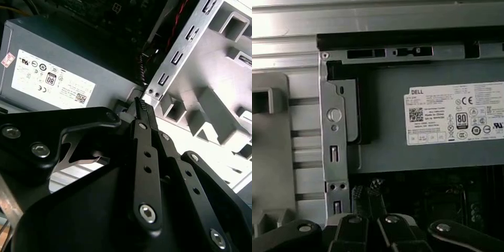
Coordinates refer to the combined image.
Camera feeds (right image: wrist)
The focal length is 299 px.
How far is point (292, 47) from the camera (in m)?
0.38
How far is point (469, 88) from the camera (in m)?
0.22
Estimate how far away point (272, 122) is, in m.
0.37
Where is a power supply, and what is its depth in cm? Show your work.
Pixel: (440, 124)
Opposite edges: (433, 61), (439, 167)
Size in pixels = sqrt((439 - 433)^2 + (167 - 61)^2) = 106 px
Real size: about 7.8 cm
Depth = focal length * real size / size in pixels = 299 * 7.8 / 106 = 22.0 cm
